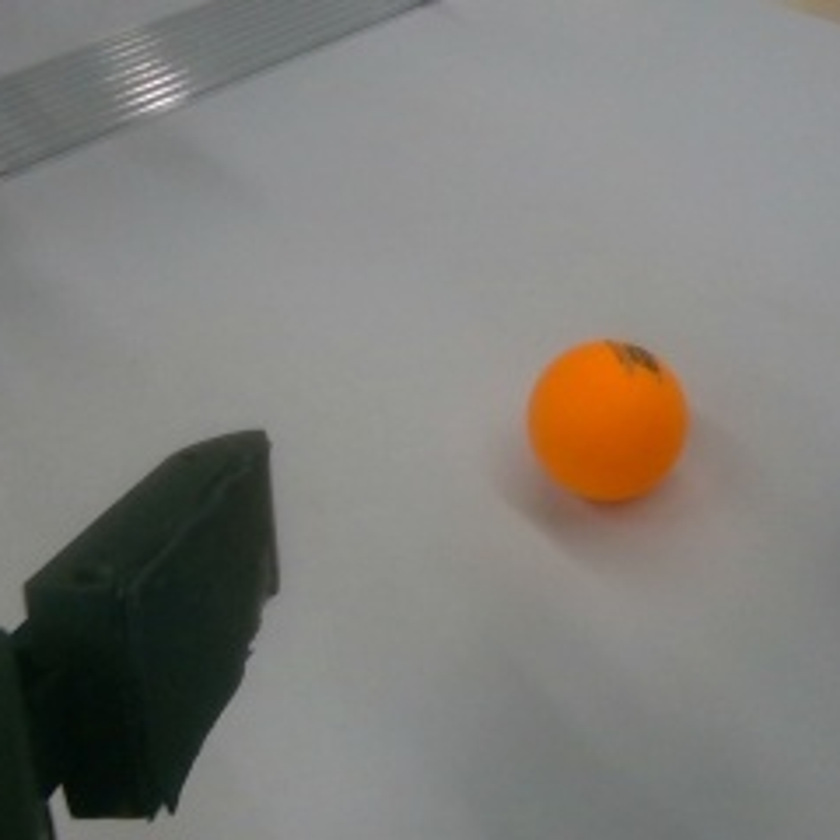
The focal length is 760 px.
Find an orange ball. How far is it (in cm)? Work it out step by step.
Position in the image: (607, 421)
Edge pixels: (609, 341), (609, 505)
Size in pixels = 505 − 341 = 164 px
Actual size ≈ 4.0 cm
Depth = focal length × actual size ÷ size in pixels = 760 × 4.0 ÷ 164 = 18.5 cm
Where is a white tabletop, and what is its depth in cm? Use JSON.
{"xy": [834, 225], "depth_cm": 27.2}
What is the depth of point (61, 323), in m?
0.258
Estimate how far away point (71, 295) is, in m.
0.266
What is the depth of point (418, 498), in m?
0.206
